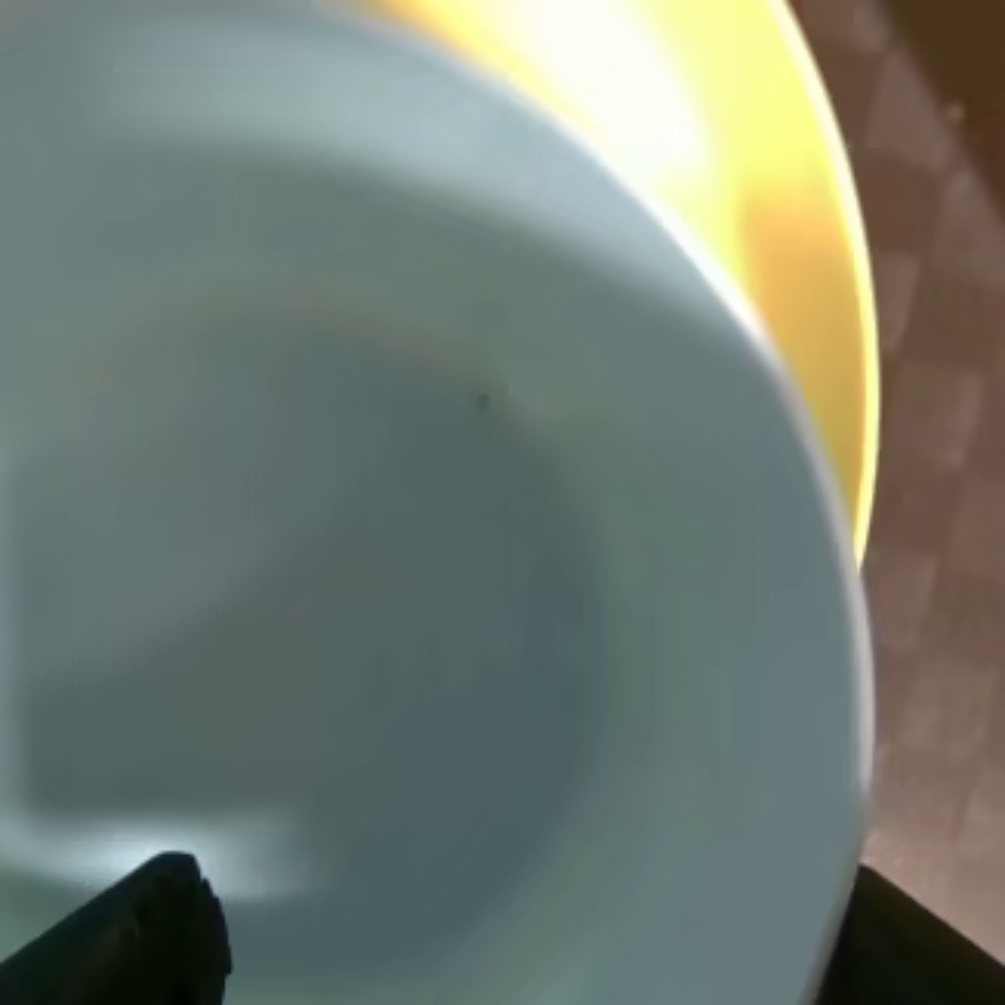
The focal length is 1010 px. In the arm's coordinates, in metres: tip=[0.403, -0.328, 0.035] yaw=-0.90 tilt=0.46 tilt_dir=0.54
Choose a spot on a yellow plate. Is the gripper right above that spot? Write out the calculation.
Yellow plate: at (676, 78)
Going straight down, the gripper lands at: (498, 847)
Gap right in the image ~ 0.019 m
Gap up in the image ~ 0.088 m
Image right, in the arm's axes = (cos(yaw), sin(yaw)) = (cos(-0.90), sin(-0.90)) = (0.622, -0.783)
Image up, in the arm's axes = (-sin(yaw), cos(yaw)) = (0.783, 0.622)
Move = gap right * image right + gap up * image up = 0.019 * (0.622, -0.783) + 0.088 * (0.783, 0.622) = (0.081, 0.040) m
Goal = tip + move = (0.403, -0.328) + (0.081, 0.040) = (0.484, -0.288) m
Length of the move = sqrt(0.081**2 + 0.040**2) = 0.090 m
Lined up (within 0.02 m)? 0.090 >= 0.02, so no
